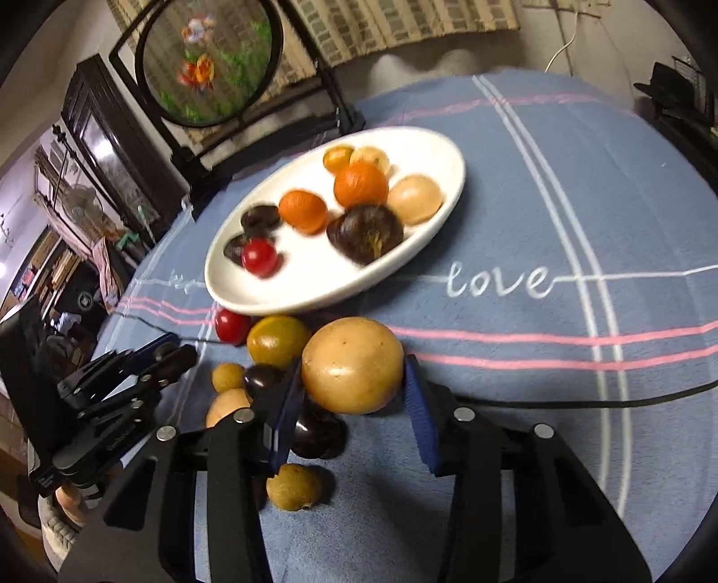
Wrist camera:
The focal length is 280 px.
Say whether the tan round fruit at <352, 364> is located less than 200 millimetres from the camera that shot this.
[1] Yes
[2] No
[1]
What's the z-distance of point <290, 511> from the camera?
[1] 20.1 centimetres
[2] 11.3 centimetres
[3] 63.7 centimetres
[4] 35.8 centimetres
[2]
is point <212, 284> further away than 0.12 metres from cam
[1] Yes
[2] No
[1]
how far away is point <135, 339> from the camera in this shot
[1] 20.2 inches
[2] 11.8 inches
[2]
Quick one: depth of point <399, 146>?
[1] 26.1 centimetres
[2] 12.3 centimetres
[1]
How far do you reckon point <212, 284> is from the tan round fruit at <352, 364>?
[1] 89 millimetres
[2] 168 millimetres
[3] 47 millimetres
[2]
